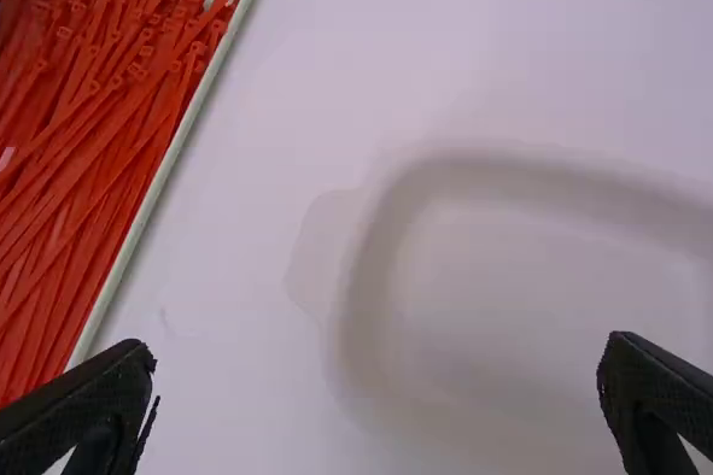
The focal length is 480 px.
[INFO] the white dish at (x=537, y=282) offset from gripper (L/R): 8.1 centimeters right
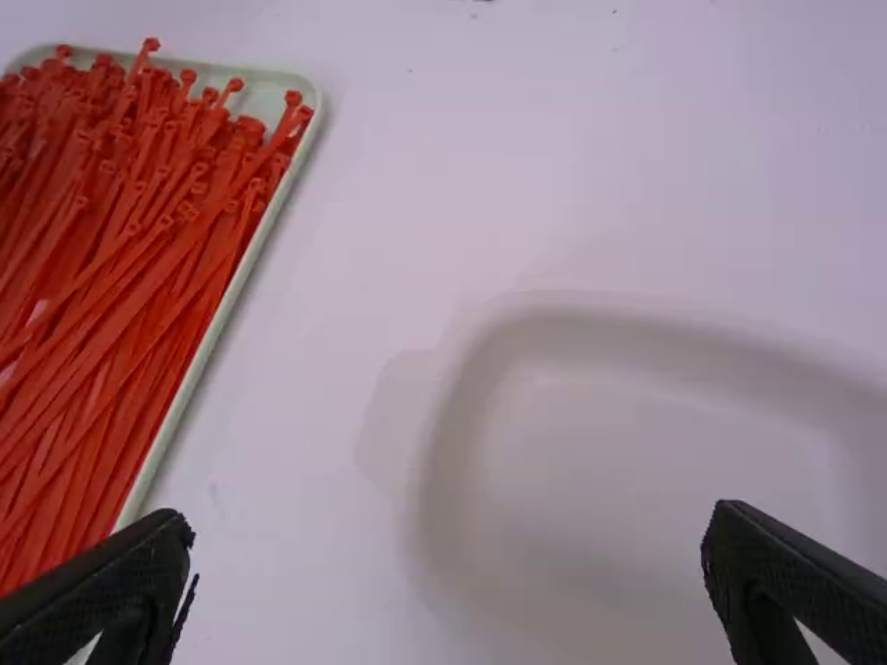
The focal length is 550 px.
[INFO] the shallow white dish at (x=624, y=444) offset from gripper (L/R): 7.8 centimeters right
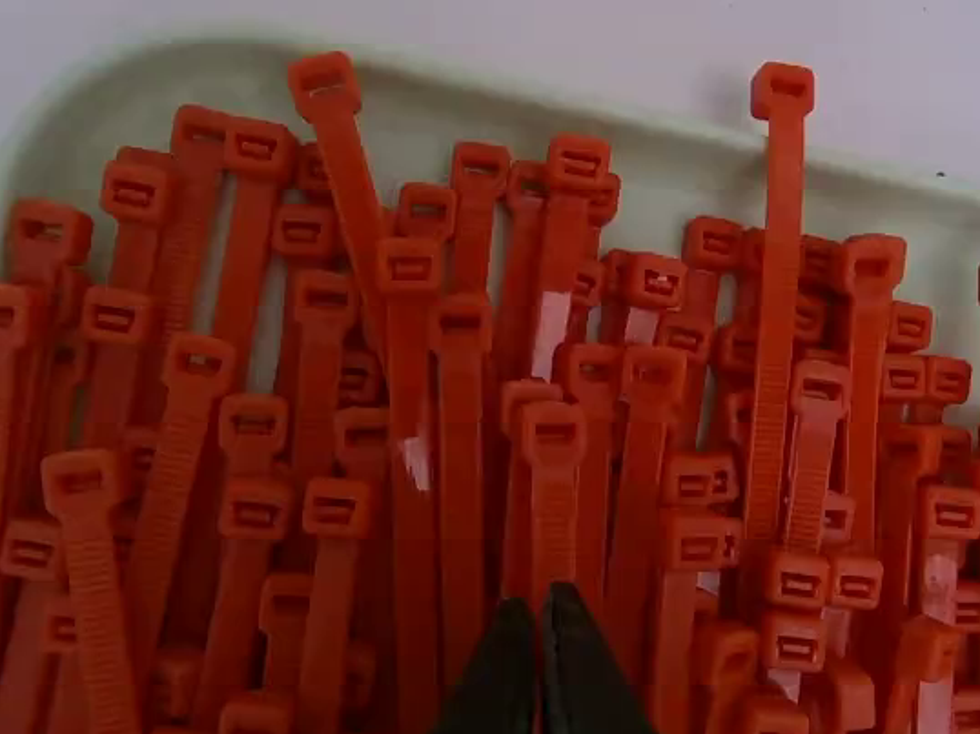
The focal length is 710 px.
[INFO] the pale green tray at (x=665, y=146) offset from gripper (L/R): 2.1 centimeters right
